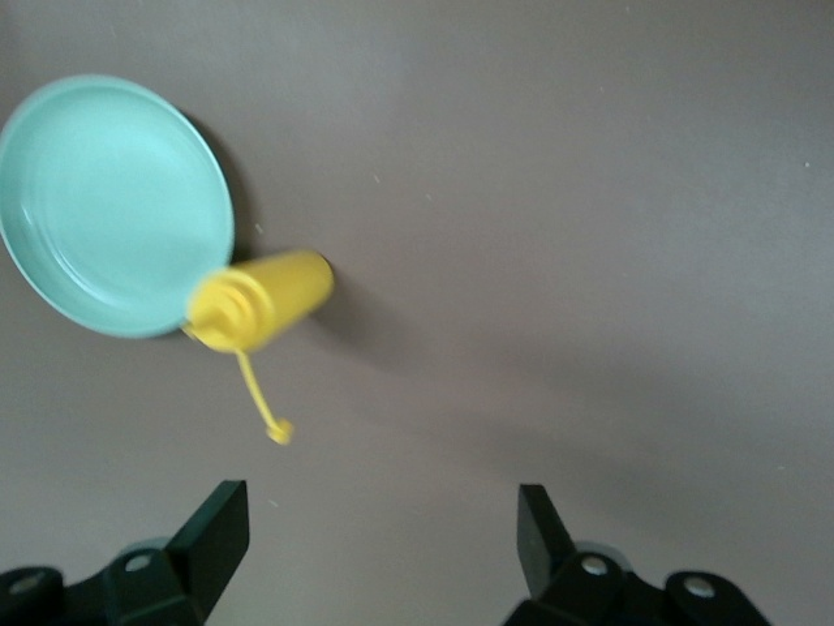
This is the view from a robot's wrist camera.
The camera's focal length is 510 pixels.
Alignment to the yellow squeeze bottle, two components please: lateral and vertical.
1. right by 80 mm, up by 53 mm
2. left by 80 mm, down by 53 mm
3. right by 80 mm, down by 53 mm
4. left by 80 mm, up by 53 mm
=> 4
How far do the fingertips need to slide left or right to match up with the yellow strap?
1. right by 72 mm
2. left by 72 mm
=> 2
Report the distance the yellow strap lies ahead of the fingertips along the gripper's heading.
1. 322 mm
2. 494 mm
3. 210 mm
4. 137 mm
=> 4
